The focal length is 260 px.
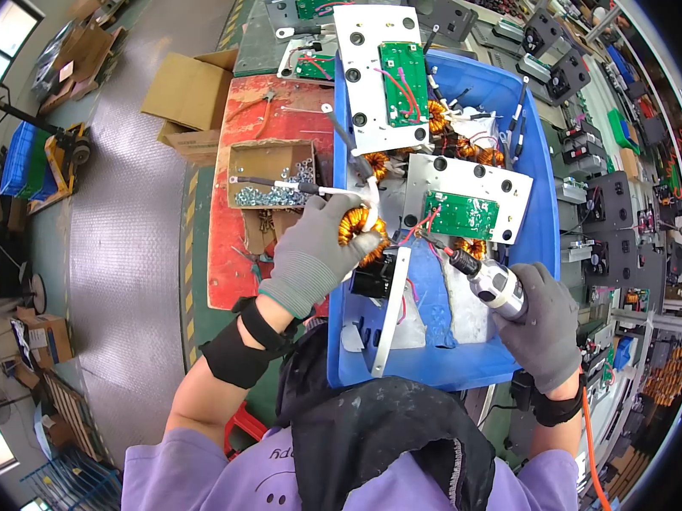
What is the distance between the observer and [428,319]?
553mm

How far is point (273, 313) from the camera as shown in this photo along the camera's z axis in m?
0.238

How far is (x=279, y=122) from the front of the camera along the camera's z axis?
21.73 inches

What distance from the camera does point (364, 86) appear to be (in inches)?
14.40

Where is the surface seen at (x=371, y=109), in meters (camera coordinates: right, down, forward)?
(0.057, -0.249, 0.396)

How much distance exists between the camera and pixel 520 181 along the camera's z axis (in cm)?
41.5

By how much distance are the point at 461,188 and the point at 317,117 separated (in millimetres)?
368

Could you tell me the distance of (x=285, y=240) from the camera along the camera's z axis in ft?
0.920

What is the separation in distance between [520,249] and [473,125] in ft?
0.944

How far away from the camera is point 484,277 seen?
0.708ft

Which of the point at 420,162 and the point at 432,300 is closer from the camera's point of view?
the point at 420,162

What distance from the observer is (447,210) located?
0.462 meters

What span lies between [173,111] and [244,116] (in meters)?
0.424

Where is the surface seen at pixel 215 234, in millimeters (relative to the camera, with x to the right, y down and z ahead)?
(-283, -46, 541)

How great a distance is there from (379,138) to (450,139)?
185mm

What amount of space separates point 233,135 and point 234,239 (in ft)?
0.848

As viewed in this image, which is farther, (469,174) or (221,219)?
(221,219)

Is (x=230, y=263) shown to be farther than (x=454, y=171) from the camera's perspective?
Yes

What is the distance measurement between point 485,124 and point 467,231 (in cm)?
26.5

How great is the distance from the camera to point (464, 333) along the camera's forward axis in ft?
1.758

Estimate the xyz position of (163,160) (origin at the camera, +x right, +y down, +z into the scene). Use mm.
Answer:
(-1106, -598, 1288)
